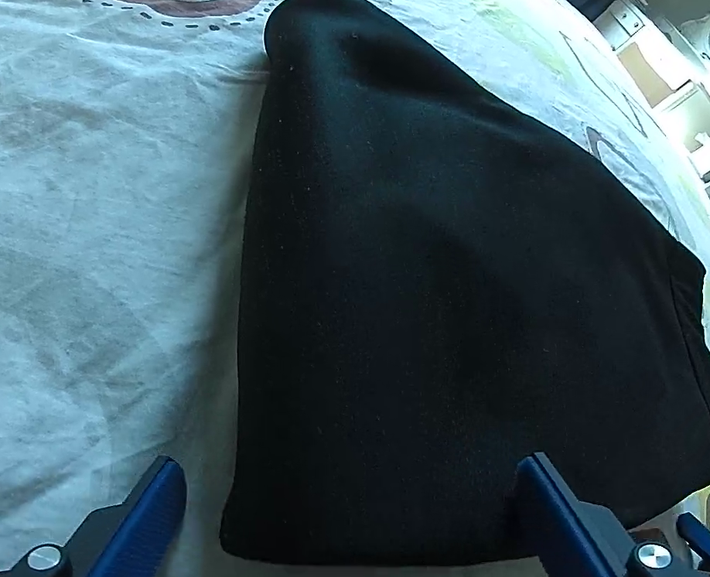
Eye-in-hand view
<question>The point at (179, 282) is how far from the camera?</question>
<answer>Estimated at 5.2 inches.</answer>
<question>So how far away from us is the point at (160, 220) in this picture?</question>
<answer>The camera is 5.4 inches from the point at (160, 220).</answer>
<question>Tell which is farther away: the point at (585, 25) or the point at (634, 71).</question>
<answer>The point at (634, 71) is more distant.</answer>
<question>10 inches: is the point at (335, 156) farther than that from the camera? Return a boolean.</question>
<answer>False</answer>
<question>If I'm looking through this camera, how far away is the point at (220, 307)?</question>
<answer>5.3 inches, roughly.</answer>
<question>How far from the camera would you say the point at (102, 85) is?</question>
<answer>The camera is 5.9 inches from the point at (102, 85).</answer>
